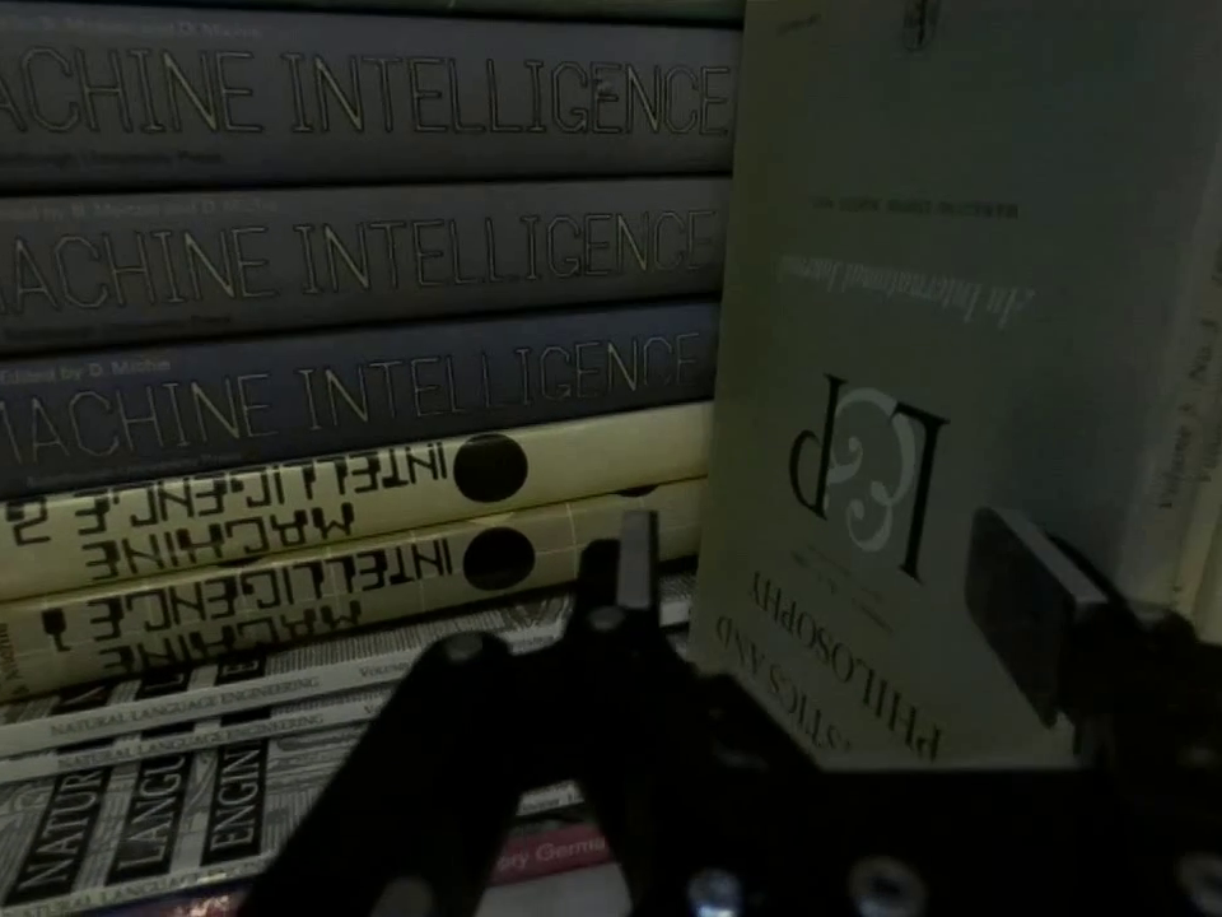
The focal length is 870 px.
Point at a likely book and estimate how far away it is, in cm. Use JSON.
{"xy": [176, 619], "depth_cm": 25.5}
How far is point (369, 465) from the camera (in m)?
0.264
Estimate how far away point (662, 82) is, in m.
0.257
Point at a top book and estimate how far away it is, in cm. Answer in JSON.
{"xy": [23, 97], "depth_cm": 20.8}
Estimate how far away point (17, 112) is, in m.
0.209
